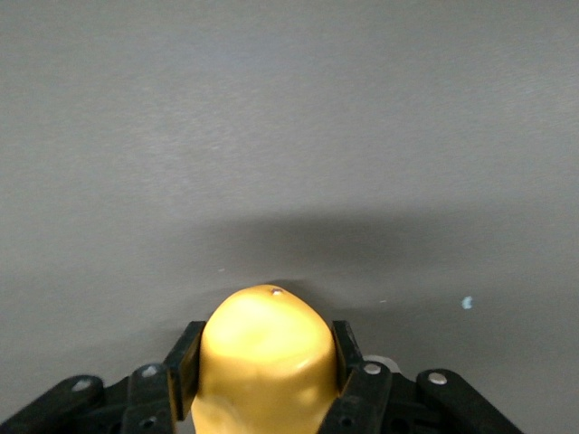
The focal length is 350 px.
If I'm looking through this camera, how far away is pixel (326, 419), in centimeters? Looks like 8.5 centimeters.
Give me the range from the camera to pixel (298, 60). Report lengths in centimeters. I'd say 16.5 centimeters.
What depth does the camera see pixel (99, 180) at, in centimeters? Close to 16.6 centimeters.
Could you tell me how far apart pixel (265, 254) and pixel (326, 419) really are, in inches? Close to 3.7 inches.
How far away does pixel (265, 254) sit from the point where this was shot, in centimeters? That's 17.2 centimeters.
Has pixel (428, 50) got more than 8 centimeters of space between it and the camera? yes
